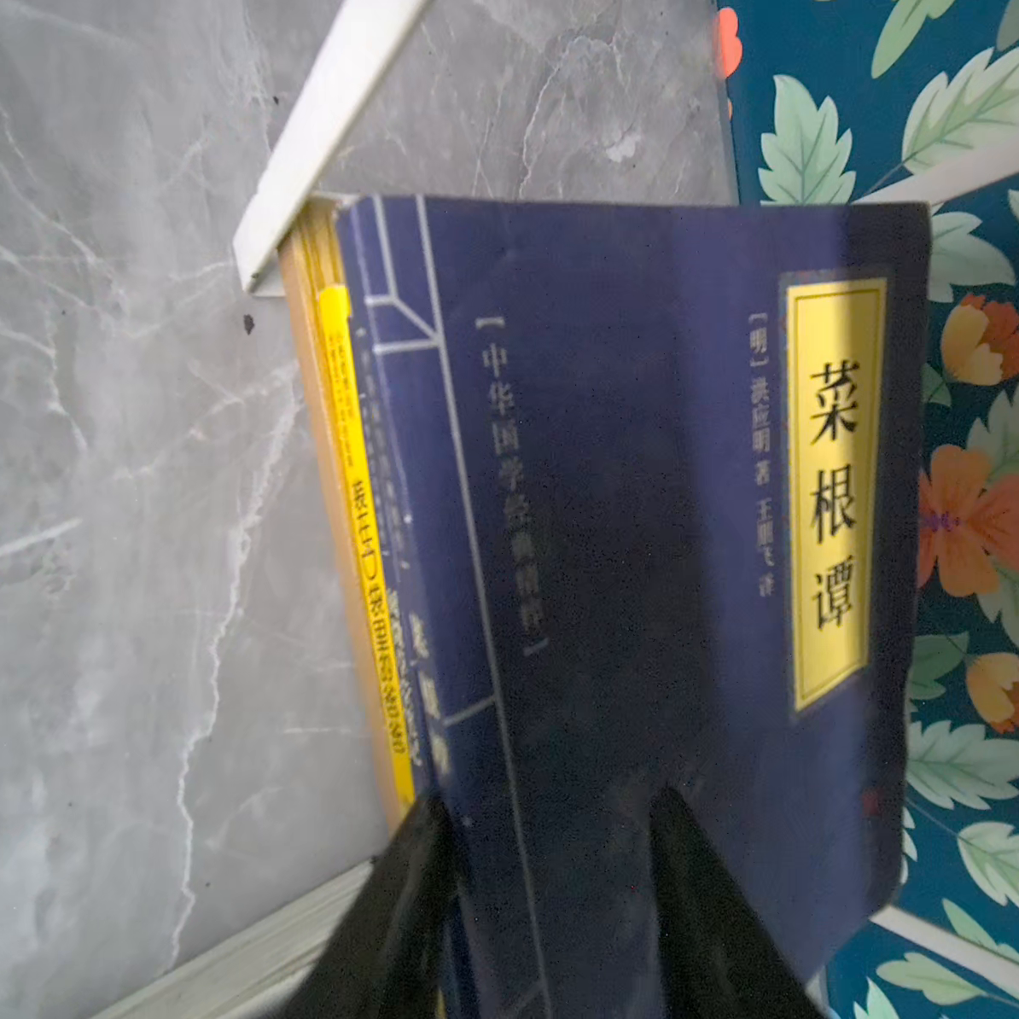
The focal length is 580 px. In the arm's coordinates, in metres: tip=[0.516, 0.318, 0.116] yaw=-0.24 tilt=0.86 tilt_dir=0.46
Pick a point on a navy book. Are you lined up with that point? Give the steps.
Navy book: at (642, 381)
Where the gripper would land, going straight down: (538, 818)
Offset right in the image ≈ 0.015 m
Offset up in the image ≈ 0.068 m
Image right, in the arm's axes = (cos(yaw), sin(yaw)) = (cos(-0.24), sin(-0.24)) = (0.971, -0.238)
Image up, in the arm's axes = (-sin(yaw), cos(yaw)) = (0.238, 0.971)
Move = offset right * image right + offset up * image up = 0.015 * (0.971, -0.238) + 0.068 * (0.238, 0.971) = (0.031, 0.062) m
Goal = tip + move = (0.516, 0.318) + (0.031, 0.062) = (0.547, 0.380) m
Distance to move = sqrt(0.031^2 + 0.062^2) = 0.069 m
Lined up (within 0.02 m)? 0.069 >= 0.02, so no
